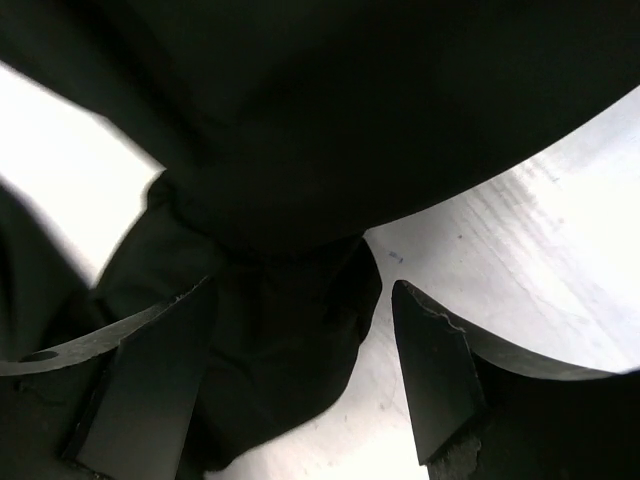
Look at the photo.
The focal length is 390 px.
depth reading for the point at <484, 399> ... 2.7 inches
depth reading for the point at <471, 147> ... 5.3 inches
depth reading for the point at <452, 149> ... 5.3 inches
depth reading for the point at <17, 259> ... 7.9 inches
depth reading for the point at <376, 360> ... 7.1 inches
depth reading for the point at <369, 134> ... 5.4 inches
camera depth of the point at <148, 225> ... 6.7 inches
